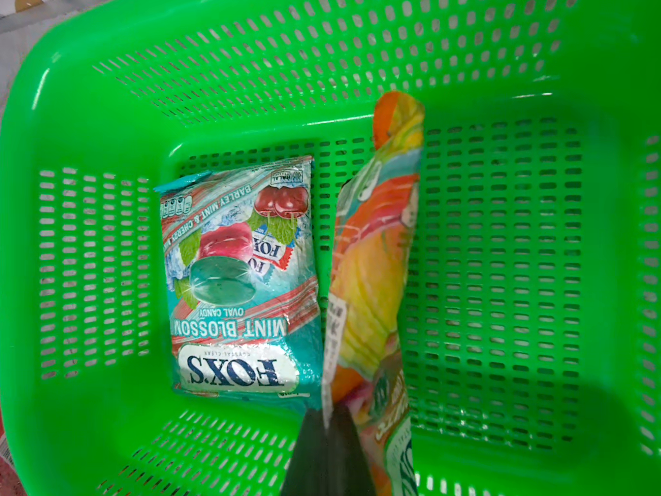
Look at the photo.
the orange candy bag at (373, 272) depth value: 9.4 centimetres
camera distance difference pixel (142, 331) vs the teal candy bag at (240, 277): 5.3 centimetres
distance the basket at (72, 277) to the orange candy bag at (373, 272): 23.0 centimetres
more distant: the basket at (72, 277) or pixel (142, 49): The basket at (72, 277)
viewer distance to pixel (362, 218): 10.0 centimetres
